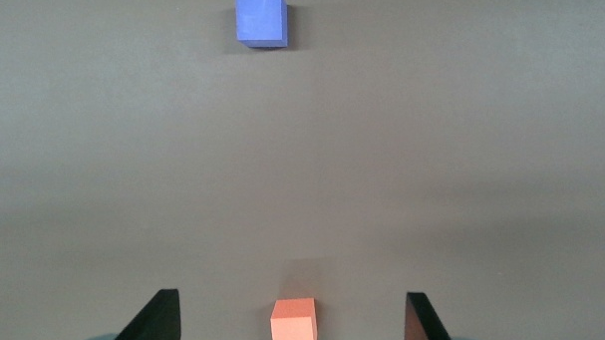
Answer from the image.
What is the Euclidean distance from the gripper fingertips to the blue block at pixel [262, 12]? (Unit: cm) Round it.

About 42 cm from the blue block at pixel [262, 12].

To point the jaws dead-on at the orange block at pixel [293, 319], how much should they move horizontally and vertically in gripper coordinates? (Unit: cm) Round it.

To center the orange block at pixel [293, 319] on the tool axis, the gripper moves 3 cm to the left and 22 cm down.

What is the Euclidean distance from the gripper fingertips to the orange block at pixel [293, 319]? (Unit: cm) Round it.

About 44 cm from the orange block at pixel [293, 319].

